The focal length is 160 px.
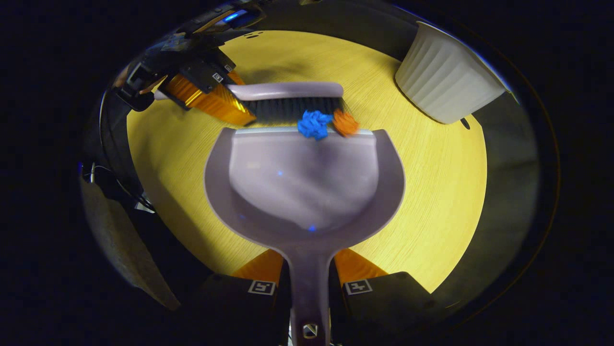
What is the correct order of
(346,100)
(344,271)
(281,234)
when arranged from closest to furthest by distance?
(344,271) < (281,234) < (346,100)

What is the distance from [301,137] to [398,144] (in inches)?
5.75

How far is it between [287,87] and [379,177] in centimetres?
16.8

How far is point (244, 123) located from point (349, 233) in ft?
0.644

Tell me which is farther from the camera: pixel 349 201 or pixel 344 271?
pixel 349 201

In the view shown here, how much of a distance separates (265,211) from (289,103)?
15.1 cm

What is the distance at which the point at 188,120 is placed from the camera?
0.204m

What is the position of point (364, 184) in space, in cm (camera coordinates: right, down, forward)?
(6.9, 1.1, 17.8)

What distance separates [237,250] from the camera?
6.36 inches

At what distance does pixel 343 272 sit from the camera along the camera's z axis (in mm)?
84

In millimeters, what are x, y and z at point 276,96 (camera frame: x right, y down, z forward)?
(-37, -106, 154)

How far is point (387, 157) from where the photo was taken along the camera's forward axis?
0.169 metres

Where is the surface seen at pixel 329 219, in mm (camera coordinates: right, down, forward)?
(25, 55, 166)

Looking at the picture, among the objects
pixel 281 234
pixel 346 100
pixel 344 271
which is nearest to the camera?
pixel 344 271

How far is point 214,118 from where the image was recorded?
0.204 metres

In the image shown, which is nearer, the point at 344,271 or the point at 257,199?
the point at 344,271

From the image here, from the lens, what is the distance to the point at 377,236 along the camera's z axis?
0.169 m

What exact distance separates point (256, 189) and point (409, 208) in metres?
0.206

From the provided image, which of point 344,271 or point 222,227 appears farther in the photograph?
point 222,227

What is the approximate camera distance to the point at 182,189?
6.94 inches

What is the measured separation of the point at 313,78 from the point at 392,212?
0.883 ft

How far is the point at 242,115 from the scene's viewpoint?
0.531ft

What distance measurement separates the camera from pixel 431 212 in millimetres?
172
